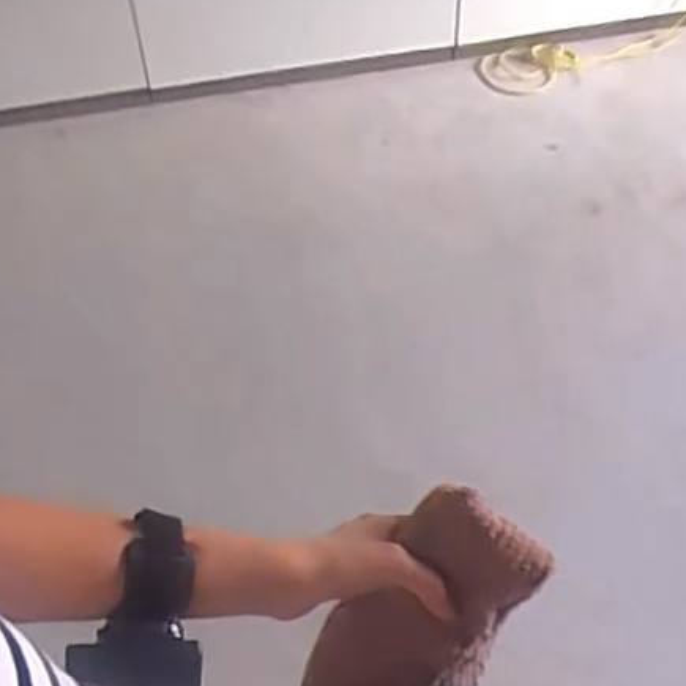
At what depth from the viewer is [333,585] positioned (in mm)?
498

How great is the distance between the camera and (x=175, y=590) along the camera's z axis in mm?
478

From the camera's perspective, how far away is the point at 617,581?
5.227ft

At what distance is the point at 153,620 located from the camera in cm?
47.7

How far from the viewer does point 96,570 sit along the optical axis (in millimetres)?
461

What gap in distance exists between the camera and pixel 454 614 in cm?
51.6

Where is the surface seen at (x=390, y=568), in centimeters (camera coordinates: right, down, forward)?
(2.7, 13.2, 50.3)

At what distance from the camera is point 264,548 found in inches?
19.42

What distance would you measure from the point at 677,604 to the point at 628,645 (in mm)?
127

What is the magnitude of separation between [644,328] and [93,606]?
1808 millimetres

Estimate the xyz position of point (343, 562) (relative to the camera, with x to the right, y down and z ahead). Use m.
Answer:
(0.000, 0.126, 0.497)

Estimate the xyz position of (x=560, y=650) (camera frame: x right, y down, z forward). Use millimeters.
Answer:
(392, 555, 1522)

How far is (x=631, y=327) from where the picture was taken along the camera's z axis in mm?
2046

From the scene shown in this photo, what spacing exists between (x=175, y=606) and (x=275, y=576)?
0.056 m

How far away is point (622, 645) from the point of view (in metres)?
1.518

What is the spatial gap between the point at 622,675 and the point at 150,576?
49.77 inches

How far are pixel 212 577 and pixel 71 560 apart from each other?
76 millimetres

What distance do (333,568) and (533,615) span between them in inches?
46.42
